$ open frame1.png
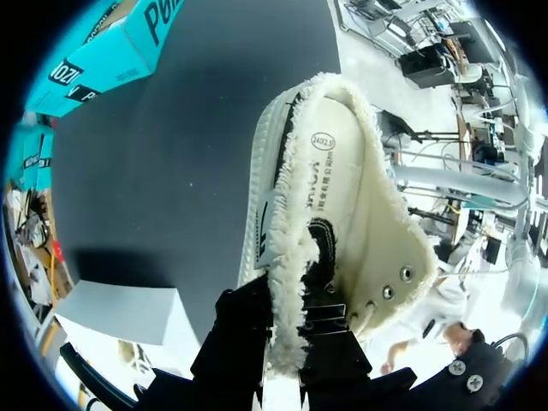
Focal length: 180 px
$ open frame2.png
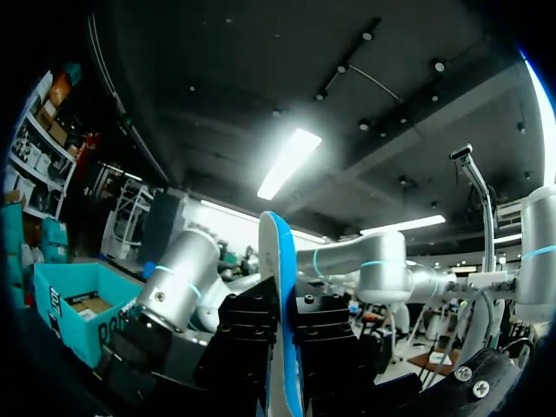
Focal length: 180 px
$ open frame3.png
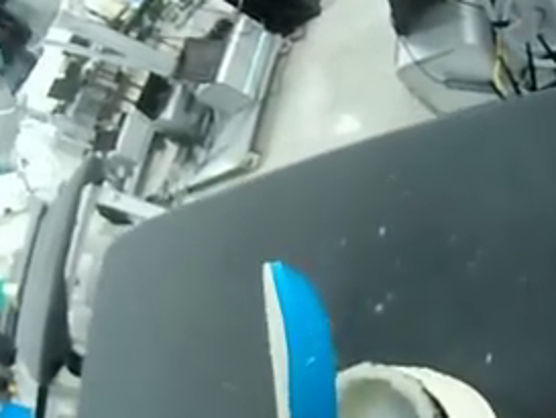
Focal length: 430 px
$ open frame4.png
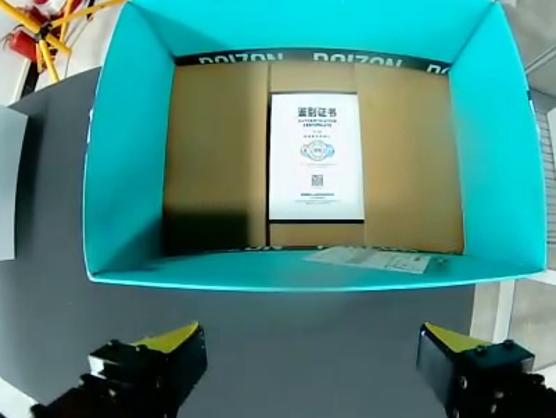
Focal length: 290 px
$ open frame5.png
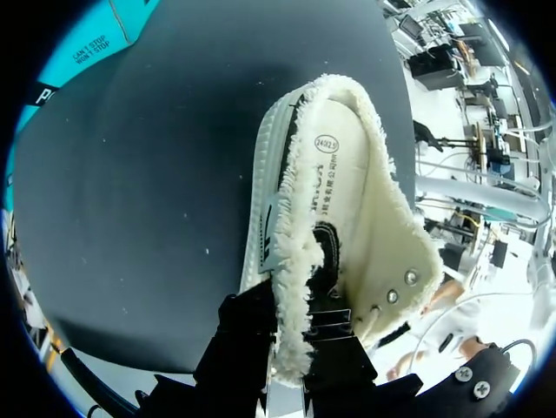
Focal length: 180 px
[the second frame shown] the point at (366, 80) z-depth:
49.0 inches.
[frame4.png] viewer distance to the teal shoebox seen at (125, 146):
10.7 inches.
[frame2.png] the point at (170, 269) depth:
9.7 inches.
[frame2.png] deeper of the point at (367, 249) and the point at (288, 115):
The point at (288, 115).
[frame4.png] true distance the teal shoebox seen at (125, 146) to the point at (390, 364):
16.2 inches.
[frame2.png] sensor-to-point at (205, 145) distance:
110.1 inches.
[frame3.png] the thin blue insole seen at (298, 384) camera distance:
3.6 inches.
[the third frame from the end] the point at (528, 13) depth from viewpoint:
30.6 inches.
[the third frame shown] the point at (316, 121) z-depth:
66.1 inches.
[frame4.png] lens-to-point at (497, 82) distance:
8.7 inches.
